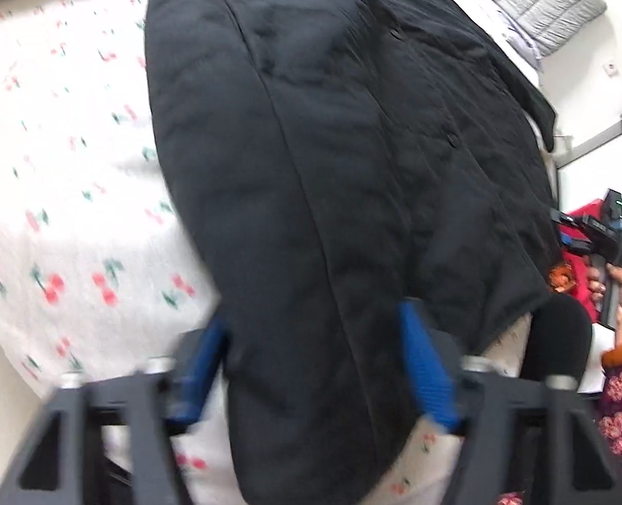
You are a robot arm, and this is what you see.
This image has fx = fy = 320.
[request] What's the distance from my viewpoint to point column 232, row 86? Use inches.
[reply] I'd estimate 4.9 in.
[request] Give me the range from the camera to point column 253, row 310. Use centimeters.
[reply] 11.3 cm, roughly.
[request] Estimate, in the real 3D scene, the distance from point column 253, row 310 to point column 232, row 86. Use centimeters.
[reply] It comes to 9.9 cm.
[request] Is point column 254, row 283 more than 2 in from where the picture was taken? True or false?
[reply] True.
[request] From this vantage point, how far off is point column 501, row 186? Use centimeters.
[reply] I'd say 28.6 cm.
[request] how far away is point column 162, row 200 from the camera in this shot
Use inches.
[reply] Depth: 5.1 in.
